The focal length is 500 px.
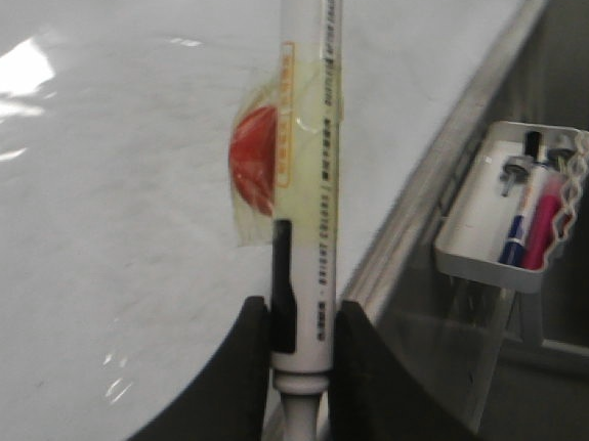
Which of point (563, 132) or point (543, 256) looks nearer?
point (543, 256)

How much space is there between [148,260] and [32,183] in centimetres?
4.8

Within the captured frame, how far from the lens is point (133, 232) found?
18.9 cm

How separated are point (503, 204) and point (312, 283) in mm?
406

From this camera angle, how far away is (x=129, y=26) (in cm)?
22.3

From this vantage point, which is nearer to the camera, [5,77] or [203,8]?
[5,77]

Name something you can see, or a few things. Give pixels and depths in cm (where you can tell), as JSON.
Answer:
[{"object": "marker", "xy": [308, 172], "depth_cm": 10.9}, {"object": "white wire tray", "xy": [478, 245]}]

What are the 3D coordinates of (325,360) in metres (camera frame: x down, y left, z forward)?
(0.029, -0.006, 0.106)

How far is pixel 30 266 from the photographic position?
17.0cm

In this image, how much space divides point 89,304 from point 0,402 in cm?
3.6

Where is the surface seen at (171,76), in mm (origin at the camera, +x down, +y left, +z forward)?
(-64, 55, 223)

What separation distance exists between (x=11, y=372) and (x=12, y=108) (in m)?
0.09

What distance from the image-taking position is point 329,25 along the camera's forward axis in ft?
0.36

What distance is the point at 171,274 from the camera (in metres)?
0.19

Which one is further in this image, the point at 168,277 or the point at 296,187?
the point at 168,277

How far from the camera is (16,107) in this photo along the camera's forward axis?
0.19 meters

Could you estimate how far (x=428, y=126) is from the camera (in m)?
0.29

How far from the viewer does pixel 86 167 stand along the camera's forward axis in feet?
0.62
